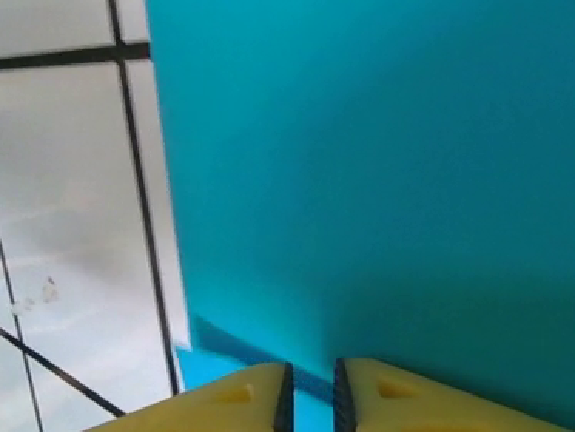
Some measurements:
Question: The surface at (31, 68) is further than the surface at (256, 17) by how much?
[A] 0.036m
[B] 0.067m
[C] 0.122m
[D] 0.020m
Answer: B

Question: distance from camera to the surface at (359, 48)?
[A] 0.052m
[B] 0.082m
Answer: B

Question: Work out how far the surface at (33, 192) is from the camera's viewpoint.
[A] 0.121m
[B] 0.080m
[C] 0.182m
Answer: C

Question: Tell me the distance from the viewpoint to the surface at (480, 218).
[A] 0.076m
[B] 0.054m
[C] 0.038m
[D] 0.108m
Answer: A

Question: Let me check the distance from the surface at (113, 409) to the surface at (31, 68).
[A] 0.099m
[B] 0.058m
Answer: A

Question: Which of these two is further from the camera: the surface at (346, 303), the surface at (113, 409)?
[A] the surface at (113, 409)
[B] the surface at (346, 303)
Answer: A

